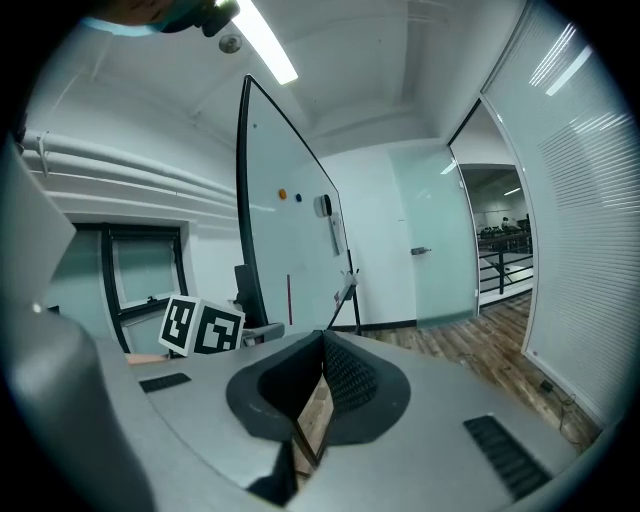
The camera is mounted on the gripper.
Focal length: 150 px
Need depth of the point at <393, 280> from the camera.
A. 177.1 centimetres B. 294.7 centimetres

A.

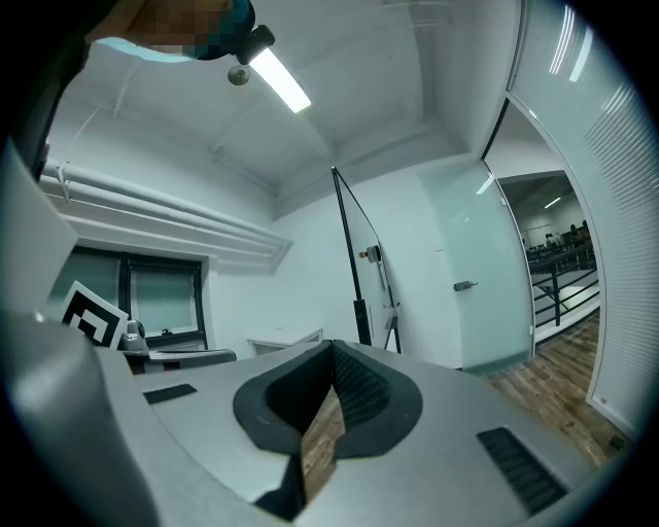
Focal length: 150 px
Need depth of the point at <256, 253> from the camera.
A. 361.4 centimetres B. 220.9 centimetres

B.

